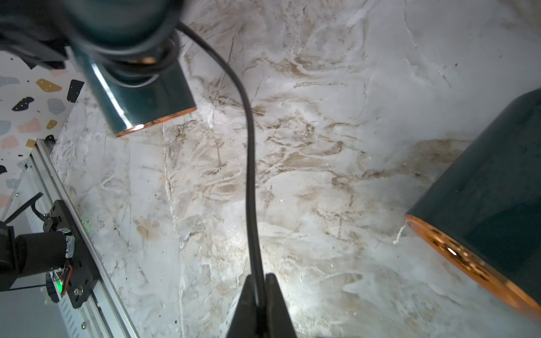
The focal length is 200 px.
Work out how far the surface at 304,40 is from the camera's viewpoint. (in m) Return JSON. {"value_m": 0.241}
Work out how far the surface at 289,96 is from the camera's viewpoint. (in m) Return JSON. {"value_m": 0.237}
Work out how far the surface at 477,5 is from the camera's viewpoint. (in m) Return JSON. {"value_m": 0.185}
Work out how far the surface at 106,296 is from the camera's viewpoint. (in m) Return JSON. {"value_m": 0.306}
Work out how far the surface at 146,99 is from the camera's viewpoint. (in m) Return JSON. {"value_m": 0.152}
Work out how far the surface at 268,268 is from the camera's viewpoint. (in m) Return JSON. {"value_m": 0.217}
